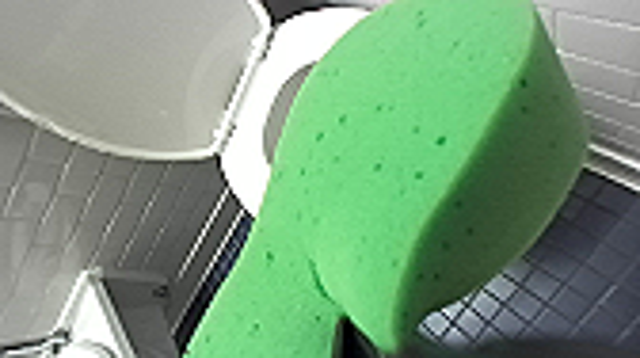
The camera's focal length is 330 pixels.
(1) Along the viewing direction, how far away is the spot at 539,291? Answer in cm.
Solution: Close to 64.1 centimetres.
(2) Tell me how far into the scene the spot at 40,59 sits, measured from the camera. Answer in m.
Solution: Somewhere near 0.464 metres.
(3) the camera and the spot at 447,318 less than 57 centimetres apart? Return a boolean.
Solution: False
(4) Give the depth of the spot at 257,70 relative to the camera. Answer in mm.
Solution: 624 millimetres, roughly.
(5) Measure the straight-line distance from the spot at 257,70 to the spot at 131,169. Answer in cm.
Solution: Somewhere around 49.0 centimetres.
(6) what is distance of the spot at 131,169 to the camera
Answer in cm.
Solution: Close to 88.3 centimetres.
